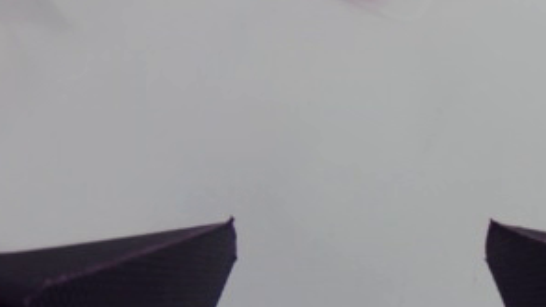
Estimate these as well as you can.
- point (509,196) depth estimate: 20.7 centimeters
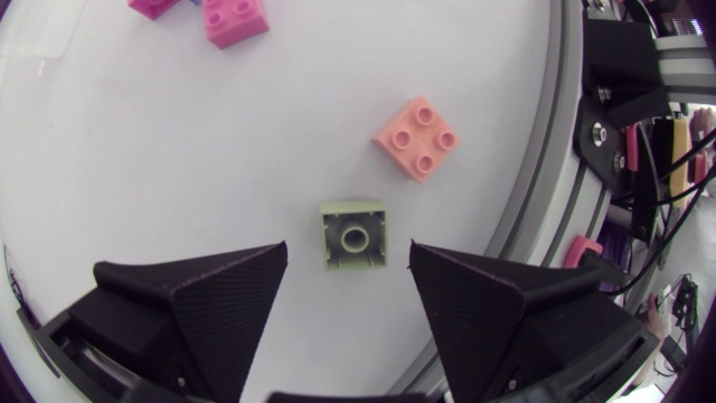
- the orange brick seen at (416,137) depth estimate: 11.5 centimeters
